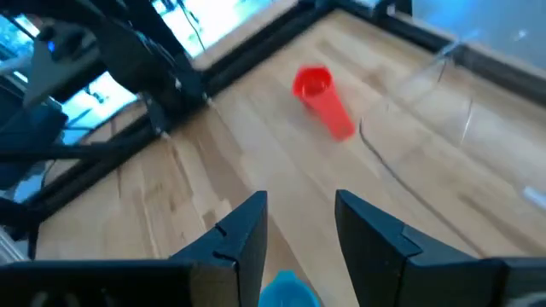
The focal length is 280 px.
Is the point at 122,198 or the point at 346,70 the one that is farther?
the point at 122,198

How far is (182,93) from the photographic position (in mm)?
520

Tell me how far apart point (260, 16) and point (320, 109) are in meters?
0.346

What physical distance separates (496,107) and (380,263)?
35.4 centimetres

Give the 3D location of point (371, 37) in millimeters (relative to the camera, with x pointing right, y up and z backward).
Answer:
(160, 200, -470)

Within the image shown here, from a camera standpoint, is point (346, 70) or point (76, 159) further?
point (76, 159)

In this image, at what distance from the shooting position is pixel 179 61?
57.9cm

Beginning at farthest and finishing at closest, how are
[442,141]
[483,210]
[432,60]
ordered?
1. [432,60]
2. [442,141]
3. [483,210]

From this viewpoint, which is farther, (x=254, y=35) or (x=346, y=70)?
(x=254, y=35)

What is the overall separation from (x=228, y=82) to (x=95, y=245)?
1.201 feet

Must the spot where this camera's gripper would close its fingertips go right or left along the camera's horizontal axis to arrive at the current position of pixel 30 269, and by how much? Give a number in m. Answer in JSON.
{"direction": "left", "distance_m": 0.041}

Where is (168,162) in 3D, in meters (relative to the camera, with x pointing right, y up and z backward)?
(-0.195, -0.015, -0.493)

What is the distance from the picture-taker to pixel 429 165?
1.041 ft

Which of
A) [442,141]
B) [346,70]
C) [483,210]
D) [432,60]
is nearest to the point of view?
[483,210]

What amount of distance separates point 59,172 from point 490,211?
738 millimetres

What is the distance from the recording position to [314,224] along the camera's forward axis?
1.087 feet

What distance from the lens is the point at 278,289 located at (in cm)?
27.9

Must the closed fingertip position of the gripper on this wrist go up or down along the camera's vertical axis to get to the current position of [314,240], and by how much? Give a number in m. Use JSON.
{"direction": "down", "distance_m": 0.082}

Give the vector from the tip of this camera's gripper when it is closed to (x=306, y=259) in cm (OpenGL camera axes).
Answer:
(2.2, -10.1, -20.3)

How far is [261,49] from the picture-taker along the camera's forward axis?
0.549 m

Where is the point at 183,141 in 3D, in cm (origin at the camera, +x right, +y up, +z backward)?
(-17.3, 2.4, -50.9)

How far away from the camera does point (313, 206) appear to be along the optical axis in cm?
34.4

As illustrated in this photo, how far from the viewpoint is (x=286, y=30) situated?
55.3cm

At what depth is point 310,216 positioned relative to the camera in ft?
1.114

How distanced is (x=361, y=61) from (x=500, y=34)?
18.3cm

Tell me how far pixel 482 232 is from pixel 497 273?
28.7cm

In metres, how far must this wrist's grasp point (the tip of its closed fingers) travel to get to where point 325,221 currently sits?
0.232
